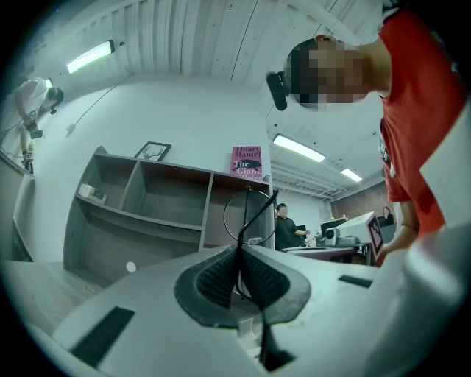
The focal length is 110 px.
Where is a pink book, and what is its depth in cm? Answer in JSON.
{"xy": [246, 163], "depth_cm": 55.3}
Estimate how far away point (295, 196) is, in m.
3.959
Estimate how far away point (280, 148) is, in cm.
234.3
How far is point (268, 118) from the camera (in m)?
1.728
